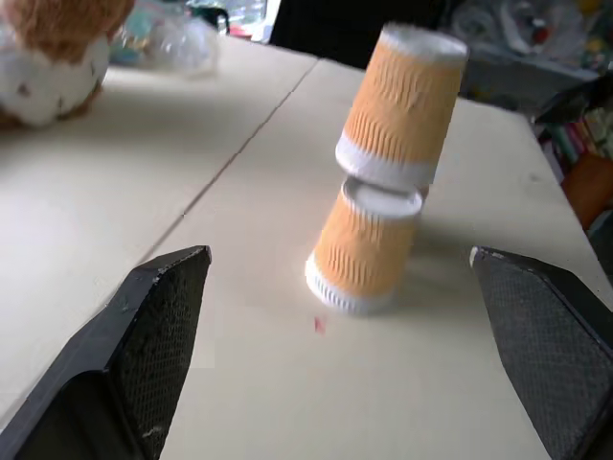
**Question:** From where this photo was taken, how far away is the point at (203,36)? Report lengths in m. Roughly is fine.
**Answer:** Roughly 0.62 meters from the viewpoint.

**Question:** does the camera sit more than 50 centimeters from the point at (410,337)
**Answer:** no

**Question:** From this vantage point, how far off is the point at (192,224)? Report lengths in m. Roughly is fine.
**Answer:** Around 0.31 meters.

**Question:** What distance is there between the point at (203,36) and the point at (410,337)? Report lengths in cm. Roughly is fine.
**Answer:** My estimate is 59 centimeters.

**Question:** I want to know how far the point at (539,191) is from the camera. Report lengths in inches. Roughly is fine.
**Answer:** Depth: 18 inches.

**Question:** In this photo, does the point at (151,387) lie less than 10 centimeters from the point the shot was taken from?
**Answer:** yes

